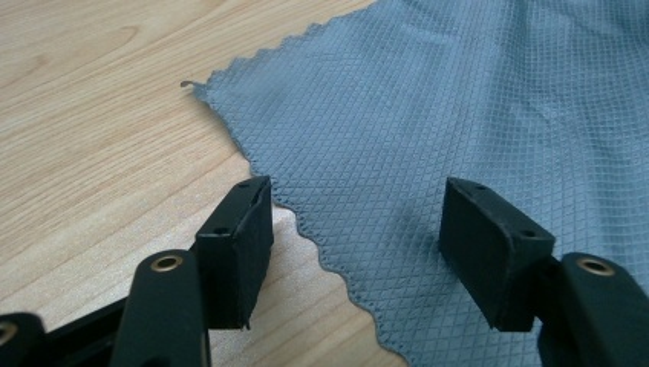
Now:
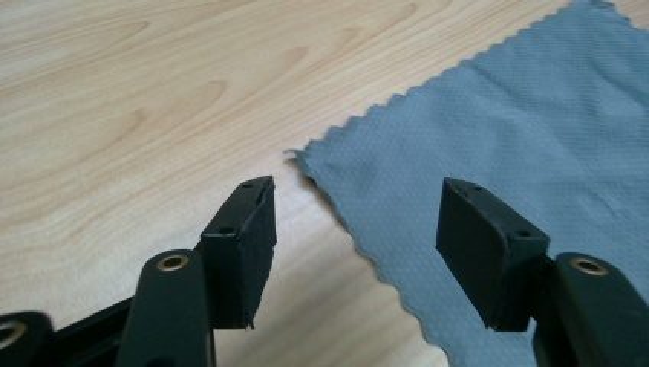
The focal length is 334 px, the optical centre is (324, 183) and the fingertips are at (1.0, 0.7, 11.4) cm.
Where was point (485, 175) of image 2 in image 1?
[410, 97]
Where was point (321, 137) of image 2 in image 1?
[225, 68]
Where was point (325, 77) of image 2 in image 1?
[245, 17]
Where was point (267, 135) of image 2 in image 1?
[173, 71]
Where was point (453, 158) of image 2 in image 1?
[375, 82]
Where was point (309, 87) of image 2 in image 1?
[227, 27]
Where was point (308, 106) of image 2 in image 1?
[222, 44]
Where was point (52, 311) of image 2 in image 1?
out of view
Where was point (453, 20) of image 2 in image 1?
out of view
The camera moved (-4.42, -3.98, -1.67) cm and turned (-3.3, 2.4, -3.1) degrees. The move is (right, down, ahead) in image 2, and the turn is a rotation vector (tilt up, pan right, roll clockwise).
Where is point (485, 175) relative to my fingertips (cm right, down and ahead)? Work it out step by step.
Match in image 1: (410, 97)
Lens distortion: small
Without the rotation = (410, 97) rotated by (3.3, -2.4, 3.1) degrees = (402, 82)
Shift in y = 82 - 175 = -93 px
Pixels from centre = 82 - 183 = -101 px
Depth = (focal length × move down - pixels from centre × move ahead) / shift = (334 × (-3.98) - (-101) × (-1.67)) / (-93) = (-1329.32 - 168.67) / (-93) = -1497.99 / (-93) = 16.1 cm
Right of the camera = (x - centre x) × depth / focal length = (485 - 324) × 16.1 / 334 = 7.8 cm
Down from the camera = (y - centre y) × depth / focal length = (175 - 183) × 16.1 / 334 = -0.4 cm
From the fingertips = (right, down, depth) - fingertips = (7.8, -0.4, 16.1) - (1.0, 0.7, 11.4) = (6.8, -1.1, 4.7) cm
Between the fingers? no
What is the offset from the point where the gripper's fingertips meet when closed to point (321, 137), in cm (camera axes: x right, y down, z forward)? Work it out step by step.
Match in image 1: (225, 68)
Lens distortion: small
Without the rotation = (225, 68) rotated by (3.3, -2.4, 3.1) degrees = (214, 39)
Shift in x = 214 - 321 = -107 px
Pixels from centre = 214 - 324 = -110 px
Depth = (focal length × move right - pixels from centre × move ahead) / shift = (334 × (-4.42) - (-110) × (-1.67)) / (-107) = (-1476.28 - 183.7) / (-107) = -1659.98 / (-107) = 15.5 cm
Right of the camera = (x - centre x) × depth / focal length = (321 - 324) × 15.5 / 334 = -0.1 cm
Down from the camera = (y - centre y) × depth / focal length = (137 - 183) × 15.5 / 334 = -2.1 cm
From the fingertips = (right, down, depth) - fingertips = (-0.1, -2.1, 15.5) - (1.0, 0.7, 11.4) = (-1.1, -2.8, 4.1) cm
Between the fingers? no
